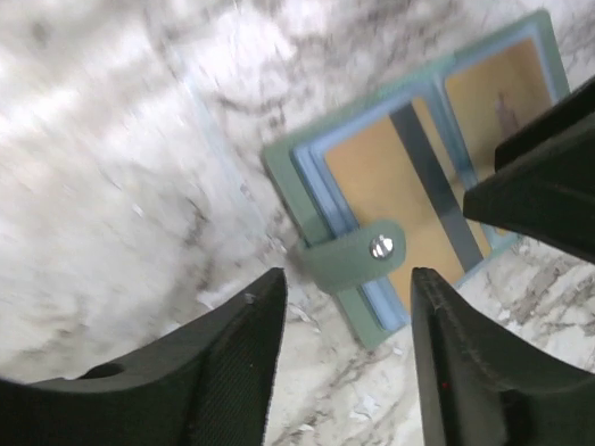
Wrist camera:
<question>Which of the spot at pixel (x=510, y=432) or the spot at pixel (x=183, y=42) is the shorter distance from the camera? Reply in plain English.</question>
<answer>the spot at pixel (x=510, y=432)</answer>
<question>How distant is the holder at (x=420, y=165) from the spot at pixel (x=183, y=42)? Round it. Reply in plain English.</question>
<answer>The distance is about 11 cm.</answer>
<question>Find out if the spot at pixel (x=44, y=197) is farther than 10 cm from the camera
Write 1 for yes and 0 for no.</question>
<answer>1</answer>
<question>Would you say the holder at (x=420, y=165) sits under 32 cm away from the camera? Write 1 for yes and 0 for no.</question>
<answer>1</answer>
<question>What depth does the camera see the spot at pixel (x=288, y=125) at? Round it. Reply in plain English.</question>
<answer>21 cm or so.</answer>
<question>What's the range from the camera to the spot at pixel (x=308, y=228)? Round it. Reply in plain English.</question>
<answer>Around 21 cm.</answer>
<question>Give me the range from the camera to the spot at pixel (x=167, y=176). Round it. Reply in plain English.</question>
<answer>Estimated at 20 cm.</answer>
<question>Guess how far the spot at pixel (x=275, y=187) is from the lens. Round it. Reply in plain English.</question>
<answer>The spot at pixel (x=275, y=187) sits about 21 cm away.</answer>
